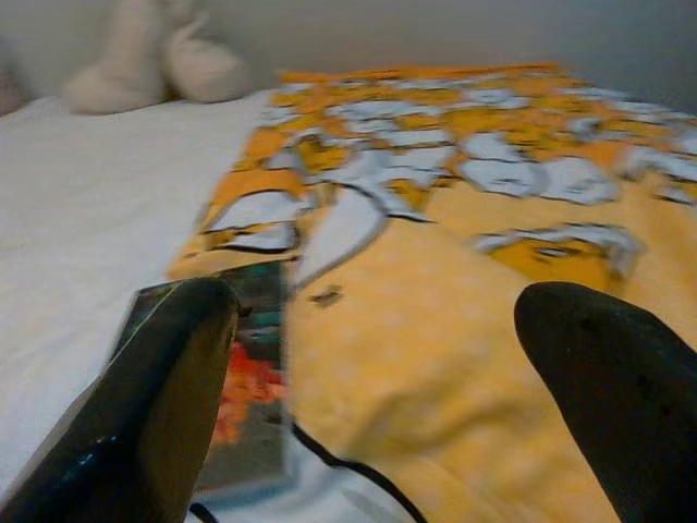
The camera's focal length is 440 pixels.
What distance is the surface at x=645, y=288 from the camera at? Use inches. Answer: 13.9
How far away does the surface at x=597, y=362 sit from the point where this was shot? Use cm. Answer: 7.7
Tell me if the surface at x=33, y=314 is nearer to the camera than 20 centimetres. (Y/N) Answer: N
